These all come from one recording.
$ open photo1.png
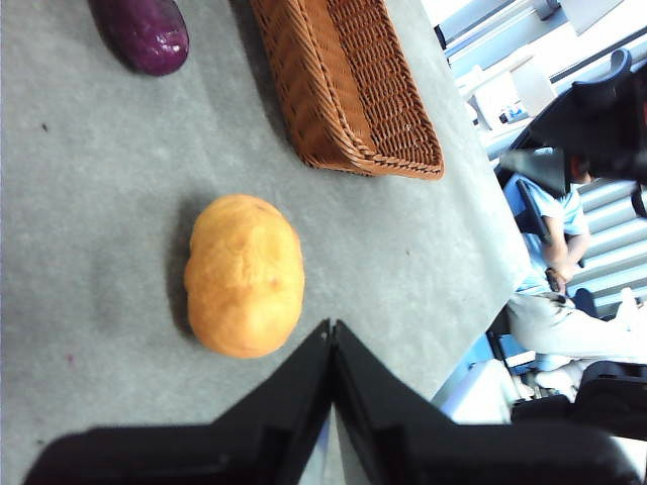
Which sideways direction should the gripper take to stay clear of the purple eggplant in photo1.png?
Right
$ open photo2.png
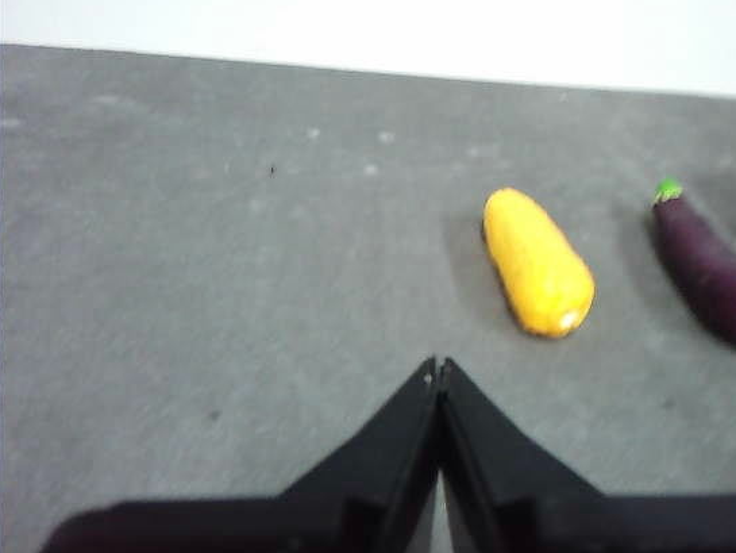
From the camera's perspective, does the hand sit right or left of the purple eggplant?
Left
